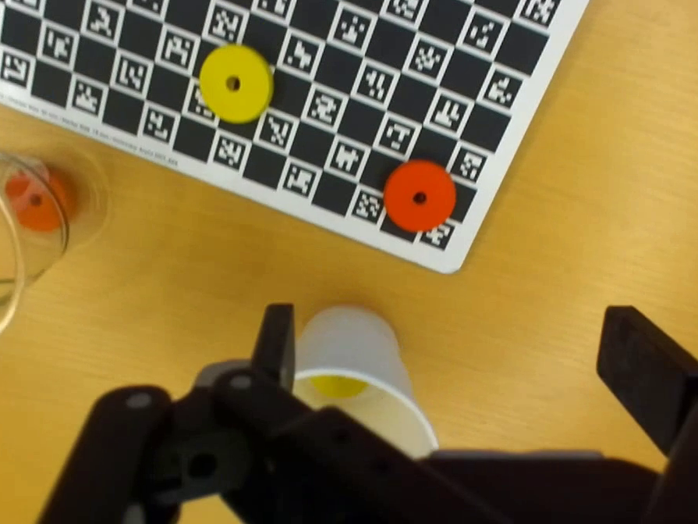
**Question:** For someone opposite the camera, to bring the yellow disc at pixel (236, 80) closer to the orange disc at pixel (420, 190), should I say move it to your right or left?
**Answer:** left

**Question:** Printed on a clear overhead transparency and flipped over, which side of the orange disc at pixel (420, 190) would the yellow disc at pixel (236, 80) show up on, right or left?
**Answer:** right

